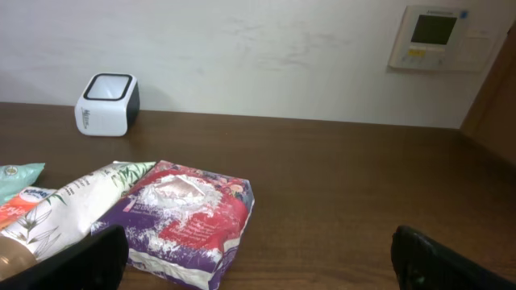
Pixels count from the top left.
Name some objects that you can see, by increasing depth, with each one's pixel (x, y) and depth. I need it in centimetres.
1. purple and red bag: [182, 225]; 24.4 cm
2. white leaf-print package: [68, 215]; 27.4 cm
3. orange and white package: [29, 197]; 30.3 cm
4. white and black device: [109, 104]; 47.2 cm
5. white wall thermostat: [430, 38]; 54.5 cm

